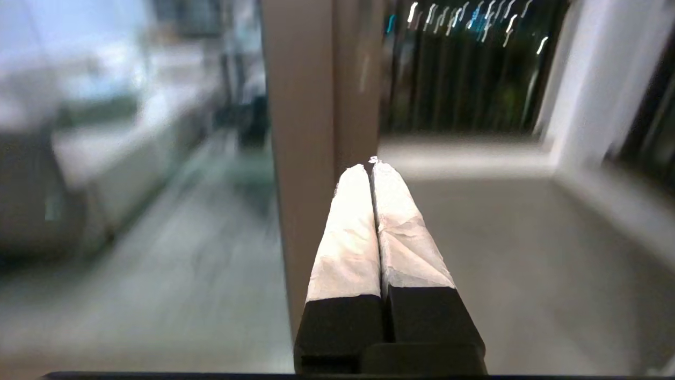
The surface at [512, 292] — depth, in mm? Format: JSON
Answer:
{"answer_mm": 1335}
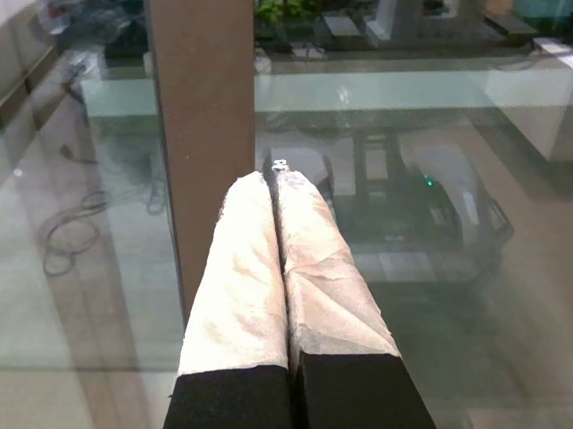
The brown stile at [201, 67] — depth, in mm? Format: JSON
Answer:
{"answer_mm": 353}
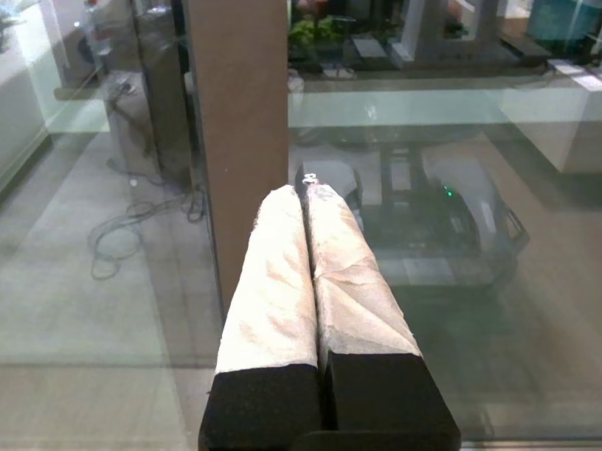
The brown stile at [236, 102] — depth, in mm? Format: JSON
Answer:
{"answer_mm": 361}
